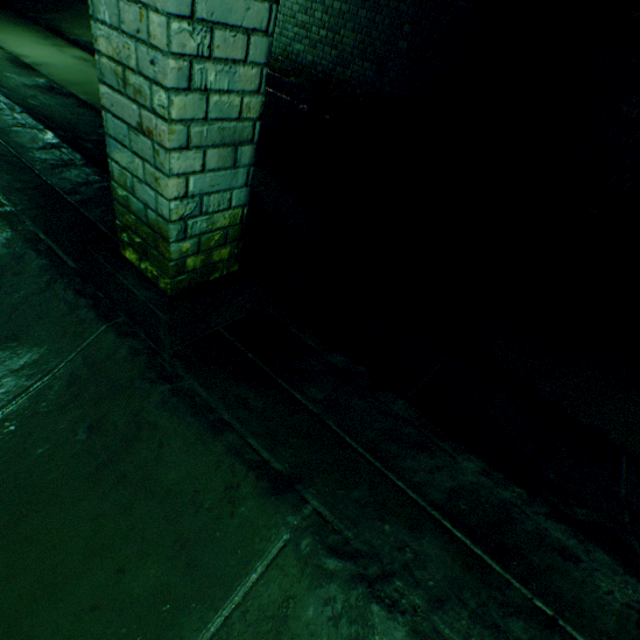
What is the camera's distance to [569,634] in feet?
4.18

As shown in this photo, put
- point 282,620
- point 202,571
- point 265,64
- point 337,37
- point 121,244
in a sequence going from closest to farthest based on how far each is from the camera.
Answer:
point 282,620 → point 202,571 → point 265,64 → point 121,244 → point 337,37

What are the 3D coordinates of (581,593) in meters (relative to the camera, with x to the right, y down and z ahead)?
(0.96, 1.01, 1.39)

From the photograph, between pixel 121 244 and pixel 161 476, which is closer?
pixel 161 476

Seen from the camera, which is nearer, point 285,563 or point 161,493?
point 285,563

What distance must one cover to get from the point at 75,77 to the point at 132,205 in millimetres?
6497

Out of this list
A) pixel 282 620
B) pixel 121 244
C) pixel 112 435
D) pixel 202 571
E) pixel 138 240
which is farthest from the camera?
pixel 121 244

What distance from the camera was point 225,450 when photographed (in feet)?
4.76

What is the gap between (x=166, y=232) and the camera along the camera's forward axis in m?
1.50

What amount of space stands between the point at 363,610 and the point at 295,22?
752 cm

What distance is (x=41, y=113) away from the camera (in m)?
3.89

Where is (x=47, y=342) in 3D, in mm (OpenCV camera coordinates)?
(-1306, 108, 1753)

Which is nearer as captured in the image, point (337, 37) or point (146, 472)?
point (146, 472)

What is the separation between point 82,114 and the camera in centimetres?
455

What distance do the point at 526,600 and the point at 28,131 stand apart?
14.6 ft

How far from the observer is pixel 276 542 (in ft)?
4.25

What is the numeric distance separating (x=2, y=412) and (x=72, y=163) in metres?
2.13

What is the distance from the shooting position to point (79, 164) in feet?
9.44

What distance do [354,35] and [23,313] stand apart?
5.94m

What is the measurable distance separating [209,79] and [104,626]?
6.01 feet

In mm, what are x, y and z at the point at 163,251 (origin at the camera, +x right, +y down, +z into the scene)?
(-663, -289, 1567)

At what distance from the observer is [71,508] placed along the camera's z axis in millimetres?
1379

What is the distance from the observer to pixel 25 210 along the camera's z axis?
227cm
